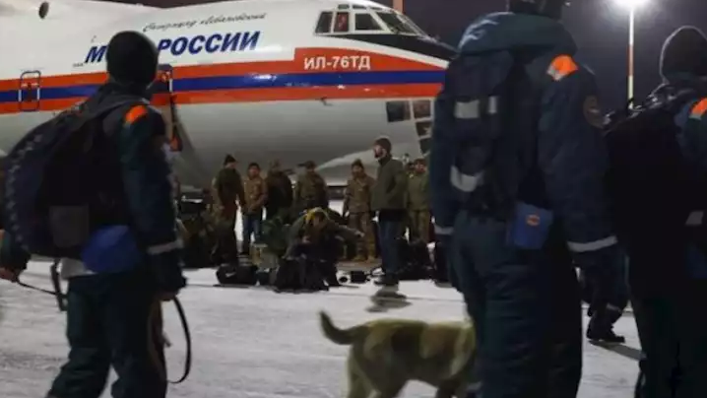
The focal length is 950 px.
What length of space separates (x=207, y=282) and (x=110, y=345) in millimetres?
7086

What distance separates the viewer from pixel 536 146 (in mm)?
2814

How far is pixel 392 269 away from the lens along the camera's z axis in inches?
402

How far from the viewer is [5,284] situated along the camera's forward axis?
1003 centimetres

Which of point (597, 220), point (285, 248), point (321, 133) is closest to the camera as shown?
point (597, 220)

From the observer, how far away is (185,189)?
50.0ft

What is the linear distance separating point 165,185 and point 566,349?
58.5 inches

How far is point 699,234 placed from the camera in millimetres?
3214

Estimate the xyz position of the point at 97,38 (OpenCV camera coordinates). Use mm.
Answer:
(-3814, -2388, 14326)

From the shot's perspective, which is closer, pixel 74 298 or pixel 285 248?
pixel 74 298

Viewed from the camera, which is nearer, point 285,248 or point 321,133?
point 285,248

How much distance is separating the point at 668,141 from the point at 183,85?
10.5 m

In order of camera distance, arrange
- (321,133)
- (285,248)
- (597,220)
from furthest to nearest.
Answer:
(321,133) → (285,248) → (597,220)

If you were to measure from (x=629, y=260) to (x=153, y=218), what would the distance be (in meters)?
1.66

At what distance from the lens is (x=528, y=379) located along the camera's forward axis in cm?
279

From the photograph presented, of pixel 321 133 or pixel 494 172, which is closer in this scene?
pixel 494 172

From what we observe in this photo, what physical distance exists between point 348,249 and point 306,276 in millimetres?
2026

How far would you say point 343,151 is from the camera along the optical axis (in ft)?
41.1

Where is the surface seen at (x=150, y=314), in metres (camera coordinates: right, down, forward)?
(-0.71, 0.40, 3.31)

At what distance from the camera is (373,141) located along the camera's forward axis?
40.3ft

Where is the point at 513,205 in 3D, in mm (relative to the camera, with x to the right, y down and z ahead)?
(471, 19, 2803)

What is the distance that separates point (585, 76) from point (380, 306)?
5771 mm

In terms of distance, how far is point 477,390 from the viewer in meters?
3.10
